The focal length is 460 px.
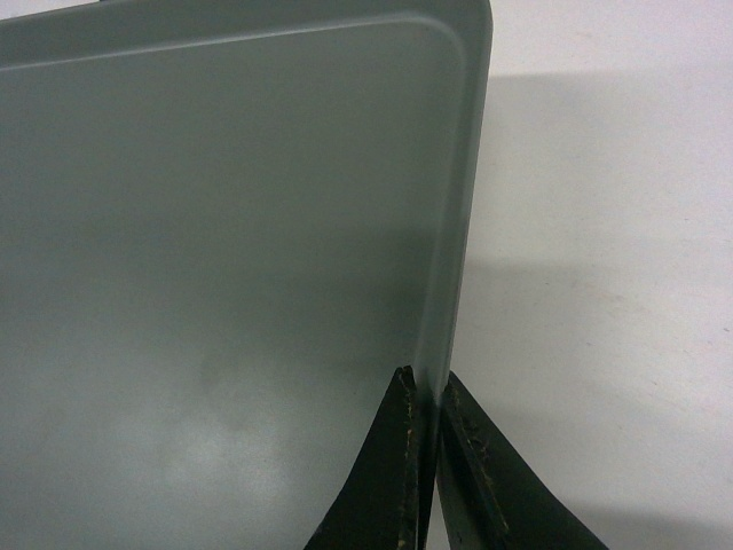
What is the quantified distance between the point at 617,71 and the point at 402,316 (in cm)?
15.6

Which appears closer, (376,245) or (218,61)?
(376,245)

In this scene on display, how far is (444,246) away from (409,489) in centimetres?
6.6

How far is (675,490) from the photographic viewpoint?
0.128 meters

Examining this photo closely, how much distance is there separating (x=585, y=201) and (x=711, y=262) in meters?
0.045

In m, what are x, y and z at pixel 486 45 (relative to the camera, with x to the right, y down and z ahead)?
(0.034, -0.073, 0.139)

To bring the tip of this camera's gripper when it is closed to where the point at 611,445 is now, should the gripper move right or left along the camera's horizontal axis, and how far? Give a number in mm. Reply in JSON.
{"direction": "right", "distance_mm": 61}

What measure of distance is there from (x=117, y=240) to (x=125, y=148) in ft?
0.134

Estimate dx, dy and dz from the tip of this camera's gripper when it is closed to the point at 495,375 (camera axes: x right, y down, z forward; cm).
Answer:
(3.1, 0.8, 5.3)

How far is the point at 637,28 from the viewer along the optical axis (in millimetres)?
197

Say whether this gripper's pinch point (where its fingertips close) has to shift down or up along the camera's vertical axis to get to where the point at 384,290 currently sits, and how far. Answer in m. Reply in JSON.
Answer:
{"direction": "up", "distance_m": 0.021}

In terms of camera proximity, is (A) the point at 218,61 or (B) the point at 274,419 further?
(A) the point at 218,61

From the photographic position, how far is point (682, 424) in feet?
0.438

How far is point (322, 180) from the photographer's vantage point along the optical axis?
13.6 cm

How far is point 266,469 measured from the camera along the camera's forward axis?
10.6cm

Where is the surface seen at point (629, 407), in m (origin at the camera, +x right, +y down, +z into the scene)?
(0.077, 0.038, 0.139)

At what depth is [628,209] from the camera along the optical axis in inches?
6.52

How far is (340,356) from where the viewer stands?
11.2 cm

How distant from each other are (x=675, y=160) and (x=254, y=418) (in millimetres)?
169

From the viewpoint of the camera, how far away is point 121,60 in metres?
0.187

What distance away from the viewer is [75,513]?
11.5 cm

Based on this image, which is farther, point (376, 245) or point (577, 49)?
point (577, 49)

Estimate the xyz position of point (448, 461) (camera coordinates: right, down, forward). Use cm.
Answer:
(1.3, 3.1, 8.0)

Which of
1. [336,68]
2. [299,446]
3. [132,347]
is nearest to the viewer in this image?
[299,446]

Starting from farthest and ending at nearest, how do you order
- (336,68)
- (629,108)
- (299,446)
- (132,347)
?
1. (629,108)
2. (336,68)
3. (132,347)
4. (299,446)

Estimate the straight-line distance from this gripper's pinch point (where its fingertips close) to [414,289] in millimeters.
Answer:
26

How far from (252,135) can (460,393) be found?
11.0 cm
